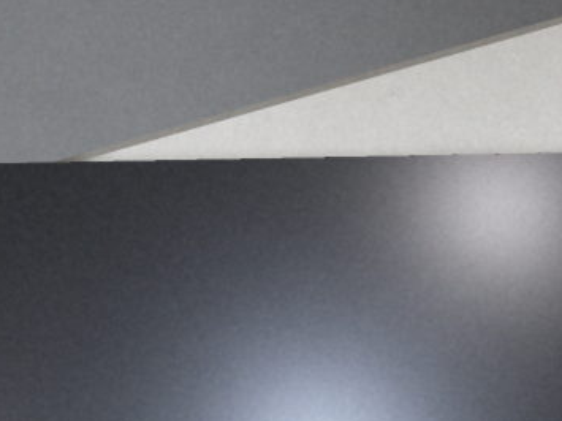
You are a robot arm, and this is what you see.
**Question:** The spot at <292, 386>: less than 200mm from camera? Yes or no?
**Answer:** No.

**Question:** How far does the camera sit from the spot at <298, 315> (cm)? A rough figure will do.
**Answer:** 28cm.

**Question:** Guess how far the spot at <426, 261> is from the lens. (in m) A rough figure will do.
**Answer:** 0.27m.

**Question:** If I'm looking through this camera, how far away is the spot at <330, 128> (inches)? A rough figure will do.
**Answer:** 11in.

